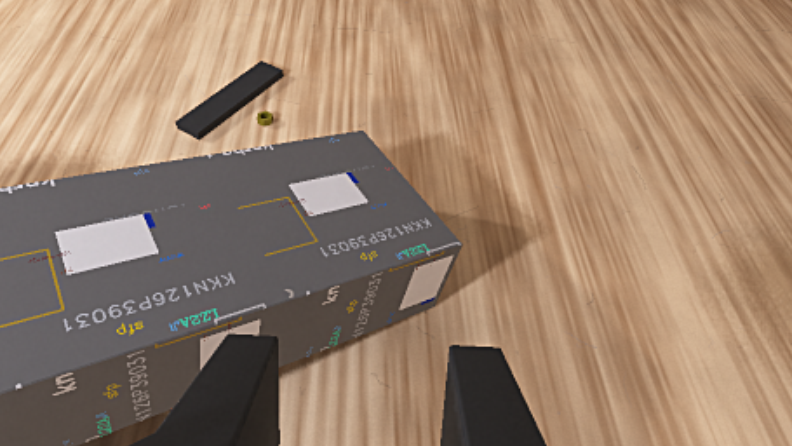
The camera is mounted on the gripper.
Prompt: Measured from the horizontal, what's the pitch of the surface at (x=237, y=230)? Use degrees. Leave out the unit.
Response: 14

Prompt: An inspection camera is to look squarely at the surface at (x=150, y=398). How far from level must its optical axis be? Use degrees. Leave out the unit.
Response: 0

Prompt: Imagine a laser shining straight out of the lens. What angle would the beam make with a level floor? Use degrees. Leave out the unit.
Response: 50

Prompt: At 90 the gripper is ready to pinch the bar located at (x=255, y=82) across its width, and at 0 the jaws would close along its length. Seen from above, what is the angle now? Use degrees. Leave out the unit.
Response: 59

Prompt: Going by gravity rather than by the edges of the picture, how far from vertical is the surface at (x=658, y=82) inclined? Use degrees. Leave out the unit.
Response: 90

